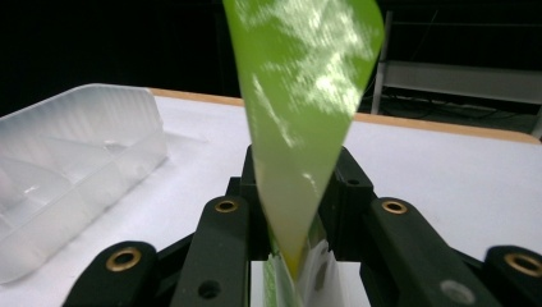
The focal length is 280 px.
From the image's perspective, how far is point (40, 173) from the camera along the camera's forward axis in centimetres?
33.4

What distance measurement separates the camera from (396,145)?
360 millimetres

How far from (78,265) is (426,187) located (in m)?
0.343

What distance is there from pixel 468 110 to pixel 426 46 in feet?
2.100

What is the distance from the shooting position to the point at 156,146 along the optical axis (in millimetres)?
350

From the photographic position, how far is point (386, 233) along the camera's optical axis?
0.063 m

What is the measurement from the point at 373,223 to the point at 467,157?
330 millimetres

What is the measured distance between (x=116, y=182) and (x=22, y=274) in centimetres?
10.7

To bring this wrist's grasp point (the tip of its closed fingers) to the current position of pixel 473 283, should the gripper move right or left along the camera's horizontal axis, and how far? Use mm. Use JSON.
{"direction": "right", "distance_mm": 27}

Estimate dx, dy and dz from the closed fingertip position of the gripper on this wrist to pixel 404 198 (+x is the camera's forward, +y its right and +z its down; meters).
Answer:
(0.168, 0.127, 0.040)

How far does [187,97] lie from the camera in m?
0.577

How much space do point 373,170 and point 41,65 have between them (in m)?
1.267

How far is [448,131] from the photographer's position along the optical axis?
0.381 meters

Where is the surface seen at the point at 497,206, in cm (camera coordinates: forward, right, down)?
(26.2, 21.6, 5.1)

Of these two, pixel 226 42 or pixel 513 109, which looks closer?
pixel 226 42

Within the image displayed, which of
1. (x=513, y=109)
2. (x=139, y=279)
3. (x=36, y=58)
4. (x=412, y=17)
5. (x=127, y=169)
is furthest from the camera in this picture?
(x=513, y=109)

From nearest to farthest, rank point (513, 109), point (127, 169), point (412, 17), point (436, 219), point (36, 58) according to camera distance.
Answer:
point (436, 219) → point (127, 169) → point (36, 58) → point (412, 17) → point (513, 109)

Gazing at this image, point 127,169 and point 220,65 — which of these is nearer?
point 127,169

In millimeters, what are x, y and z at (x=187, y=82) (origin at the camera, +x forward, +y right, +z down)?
(1603, -481, -408)

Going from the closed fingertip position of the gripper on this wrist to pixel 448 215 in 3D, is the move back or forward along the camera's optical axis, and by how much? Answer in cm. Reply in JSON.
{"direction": "forward", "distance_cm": 14.6}

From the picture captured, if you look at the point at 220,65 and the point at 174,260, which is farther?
the point at 220,65

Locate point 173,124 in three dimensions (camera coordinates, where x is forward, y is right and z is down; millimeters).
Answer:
(463, -162, -47)

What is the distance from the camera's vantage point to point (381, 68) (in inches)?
59.55

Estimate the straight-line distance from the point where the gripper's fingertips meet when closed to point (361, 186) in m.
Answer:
0.039

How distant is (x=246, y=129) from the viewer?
16.76 inches

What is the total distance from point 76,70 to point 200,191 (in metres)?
1.186

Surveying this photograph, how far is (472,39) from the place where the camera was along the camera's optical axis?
1334mm
